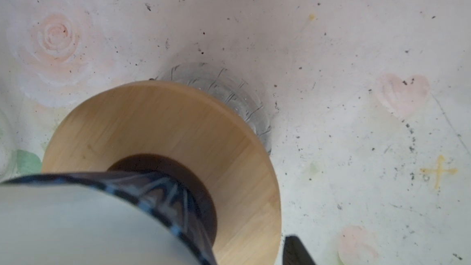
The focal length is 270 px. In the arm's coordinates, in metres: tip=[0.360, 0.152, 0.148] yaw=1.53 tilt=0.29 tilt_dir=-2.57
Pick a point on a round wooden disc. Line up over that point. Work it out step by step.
Round wooden disc: at (146, 117)
Going straight down, the gripper lands at: (242, 202)
Gap right in the image ~ -0.042 m
Gap up in the image ~ 0.035 m
Image right, in the arm's axes = (cos(yaw), sin(yaw)) = (cos(1.53), sin(1.53)) = (0.041, 0.999)
Image up, in the arm's axes = (-sin(yaw), cos(yaw)) = (-0.999, 0.041)
Move = gap right * image right + gap up * image up = -0.042 * (0.041, 0.999) + 0.035 * (-0.999, 0.041) = (-0.037, -0.041) m
Target = tip + move = (0.360, 0.152) + (-0.037, -0.041) = (0.323, 0.111) m
Length of the move = sqrt((-0.037)**2 + (-0.041)**2) = 0.055 m
Lined up before the move (within 0.02 m)? 0.055 >= 0.02, so no
